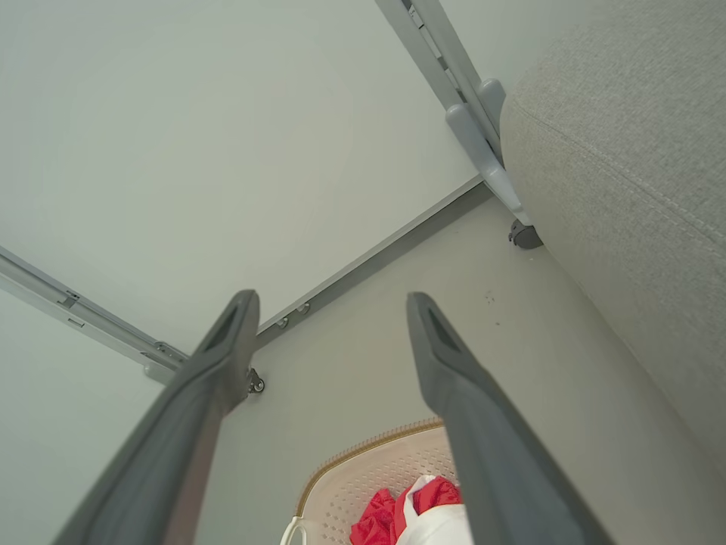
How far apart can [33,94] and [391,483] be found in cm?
90.4

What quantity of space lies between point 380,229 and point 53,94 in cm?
70.7

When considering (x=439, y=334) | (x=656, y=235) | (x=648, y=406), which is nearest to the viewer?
(x=439, y=334)

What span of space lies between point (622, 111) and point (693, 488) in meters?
0.380

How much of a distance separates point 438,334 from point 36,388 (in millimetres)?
931

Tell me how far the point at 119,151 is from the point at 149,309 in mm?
439

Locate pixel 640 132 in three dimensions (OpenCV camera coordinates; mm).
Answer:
(190, -96, 272)

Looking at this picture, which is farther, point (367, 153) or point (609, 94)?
point (367, 153)

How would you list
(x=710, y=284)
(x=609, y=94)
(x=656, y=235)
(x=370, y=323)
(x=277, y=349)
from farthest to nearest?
(x=277, y=349)
(x=370, y=323)
(x=609, y=94)
(x=656, y=235)
(x=710, y=284)

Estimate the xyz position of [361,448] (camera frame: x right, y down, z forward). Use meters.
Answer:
(-0.002, 0.229, 0.483)

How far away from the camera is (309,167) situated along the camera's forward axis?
76.1 cm

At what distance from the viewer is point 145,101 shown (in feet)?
2.104

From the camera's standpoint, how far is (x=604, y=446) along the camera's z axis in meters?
0.464

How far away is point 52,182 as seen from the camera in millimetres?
702

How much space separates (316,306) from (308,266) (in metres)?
0.176

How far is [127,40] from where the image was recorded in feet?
1.902

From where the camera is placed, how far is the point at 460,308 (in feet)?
2.385

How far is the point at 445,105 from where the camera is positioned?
0.722m

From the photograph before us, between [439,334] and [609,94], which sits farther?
[609,94]

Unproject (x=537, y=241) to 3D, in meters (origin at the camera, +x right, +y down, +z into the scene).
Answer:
(0.307, -0.054, 0.696)

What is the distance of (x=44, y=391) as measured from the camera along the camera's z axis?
68.6 cm

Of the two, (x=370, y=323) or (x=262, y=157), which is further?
(x=370, y=323)

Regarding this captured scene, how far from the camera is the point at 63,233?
776 millimetres
